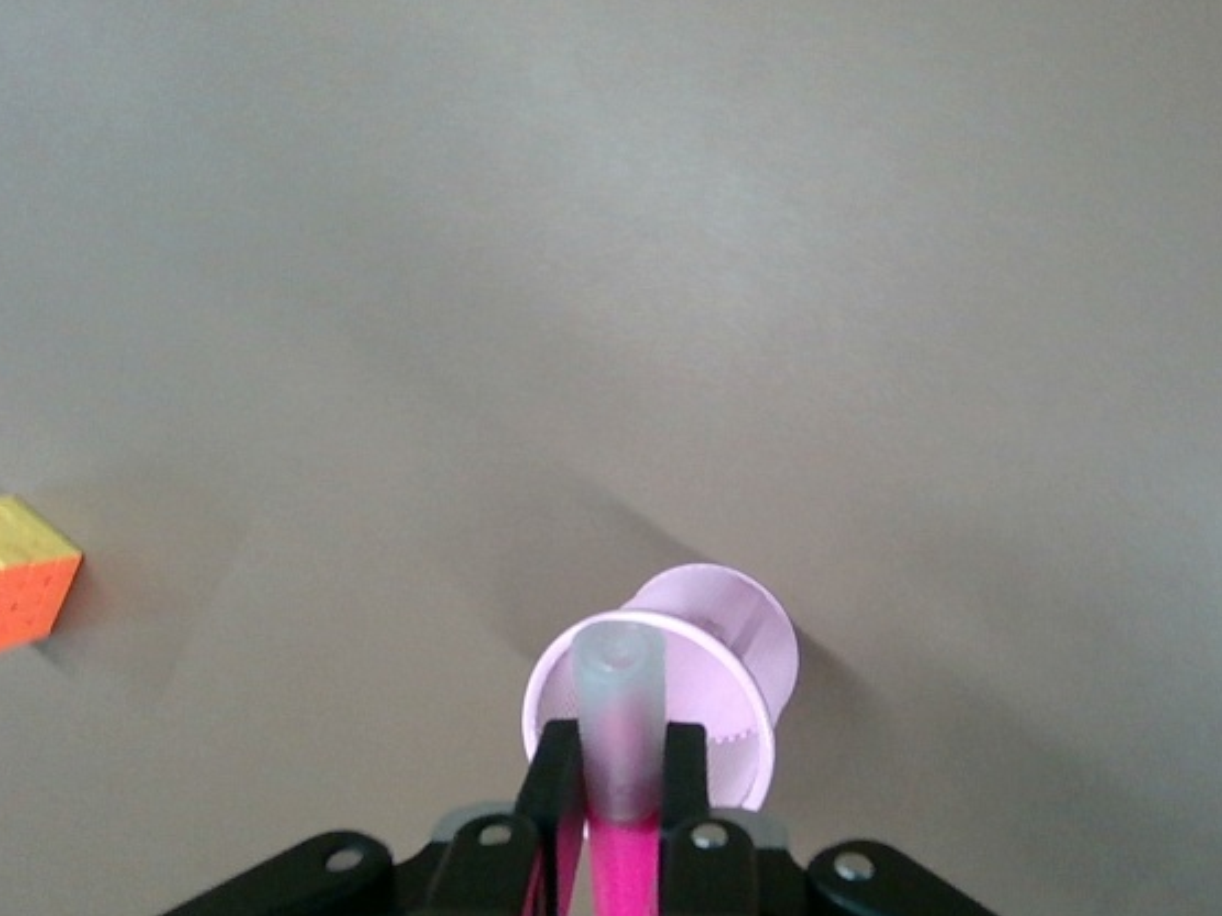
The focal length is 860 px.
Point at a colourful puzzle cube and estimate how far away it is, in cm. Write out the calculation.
Location: (20, 564)
Edge pixels: (23, 503), (23, 641)
Size in the image = 641 - 503 = 138 px
True size ≈ 7.7 cm
Depth = focal length * true size / size in the image = 860 * 7.7 / 138 = 48.0 cm
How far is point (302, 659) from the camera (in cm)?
44.2
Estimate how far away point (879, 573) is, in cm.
35.6
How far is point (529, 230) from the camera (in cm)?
38.0
